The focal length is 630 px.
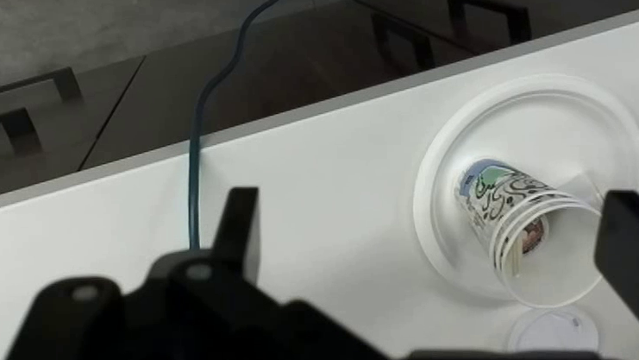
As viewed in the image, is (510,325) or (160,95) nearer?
(510,325)

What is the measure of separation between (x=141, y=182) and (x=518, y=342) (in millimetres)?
409

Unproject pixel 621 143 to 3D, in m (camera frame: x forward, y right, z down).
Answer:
(0.603, 0.285, -0.035)

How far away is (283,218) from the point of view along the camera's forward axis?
586mm

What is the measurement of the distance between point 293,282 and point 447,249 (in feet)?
0.497

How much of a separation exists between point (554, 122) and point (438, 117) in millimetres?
112

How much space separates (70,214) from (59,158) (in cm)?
16.8

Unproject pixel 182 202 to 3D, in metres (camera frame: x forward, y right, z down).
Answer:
(0.560, -0.122, 0.020)

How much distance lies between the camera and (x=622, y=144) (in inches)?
23.76

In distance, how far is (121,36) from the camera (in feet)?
4.588

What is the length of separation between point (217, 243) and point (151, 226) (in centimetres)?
45.2

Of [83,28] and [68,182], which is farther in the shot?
[83,28]

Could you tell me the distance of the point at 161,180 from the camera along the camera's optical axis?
0.550m

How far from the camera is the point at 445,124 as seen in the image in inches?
22.47

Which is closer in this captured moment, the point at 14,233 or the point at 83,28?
the point at 14,233

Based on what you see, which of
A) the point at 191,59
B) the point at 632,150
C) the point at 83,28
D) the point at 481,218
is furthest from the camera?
the point at 83,28

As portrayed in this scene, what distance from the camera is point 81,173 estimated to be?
0.559m

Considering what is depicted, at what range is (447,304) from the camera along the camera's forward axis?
2.119 ft

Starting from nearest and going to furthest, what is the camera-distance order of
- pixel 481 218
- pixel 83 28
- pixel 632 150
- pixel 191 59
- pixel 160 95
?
pixel 481 218, pixel 632 150, pixel 160 95, pixel 191 59, pixel 83 28

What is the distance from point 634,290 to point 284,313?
0.297 ft

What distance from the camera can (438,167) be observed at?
1.902 feet

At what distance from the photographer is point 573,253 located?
0.528 m

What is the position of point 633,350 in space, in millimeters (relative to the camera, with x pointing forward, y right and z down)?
(697, 335, 182)
